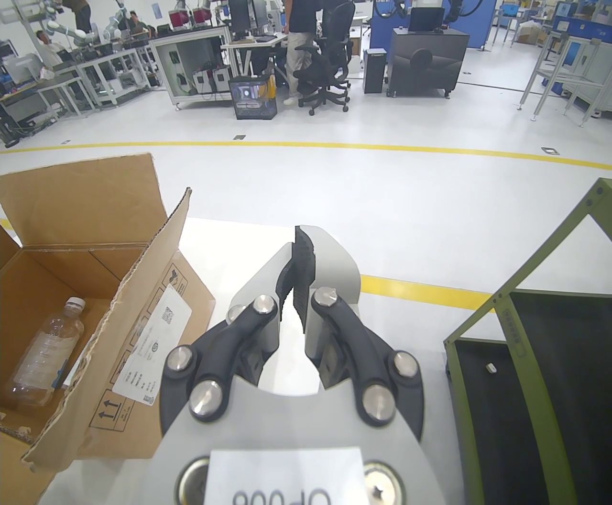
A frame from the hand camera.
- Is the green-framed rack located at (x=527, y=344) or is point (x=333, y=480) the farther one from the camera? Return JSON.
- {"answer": "green-framed rack located at (x=527, y=344)"}
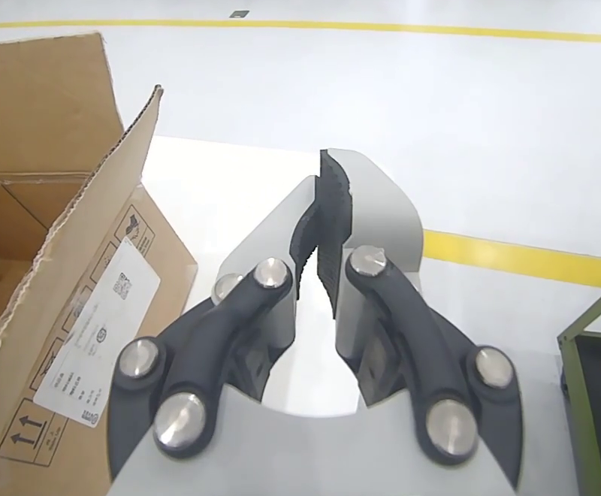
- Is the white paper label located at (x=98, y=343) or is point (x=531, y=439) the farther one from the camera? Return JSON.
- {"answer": "point (x=531, y=439)"}
